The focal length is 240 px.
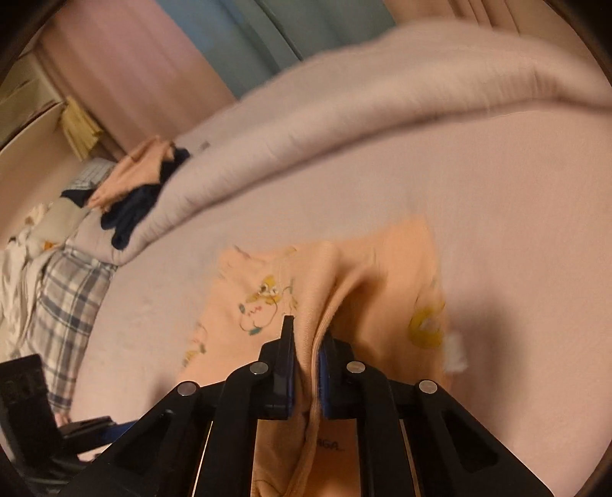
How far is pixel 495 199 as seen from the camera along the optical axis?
0.448 ft

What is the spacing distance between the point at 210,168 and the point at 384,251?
326mm

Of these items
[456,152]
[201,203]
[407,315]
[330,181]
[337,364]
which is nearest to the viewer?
[337,364]

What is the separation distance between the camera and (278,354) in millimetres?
87

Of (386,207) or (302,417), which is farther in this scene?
(386,207)

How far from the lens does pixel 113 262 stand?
520 millimetres

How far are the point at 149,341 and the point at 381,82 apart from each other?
43.8 cm

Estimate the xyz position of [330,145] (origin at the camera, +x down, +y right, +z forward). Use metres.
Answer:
(-0.149, 0.028, 0.278)

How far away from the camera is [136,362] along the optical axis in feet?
0.742

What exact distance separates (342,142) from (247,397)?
11.62 inches

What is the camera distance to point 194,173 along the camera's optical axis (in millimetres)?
374

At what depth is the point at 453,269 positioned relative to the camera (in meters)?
0.128

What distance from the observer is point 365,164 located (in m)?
0.238

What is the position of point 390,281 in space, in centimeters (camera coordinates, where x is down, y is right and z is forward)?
(1.4, 5.3, 14.5)

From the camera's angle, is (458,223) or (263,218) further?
(263,218)

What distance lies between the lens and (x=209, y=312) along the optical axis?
0.659ft

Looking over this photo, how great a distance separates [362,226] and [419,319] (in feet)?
0.302

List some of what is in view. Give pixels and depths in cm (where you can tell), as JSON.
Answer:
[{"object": "plaid cloth", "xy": [69, 298]}, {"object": "garment", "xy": [249, 306], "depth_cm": 18.2}]
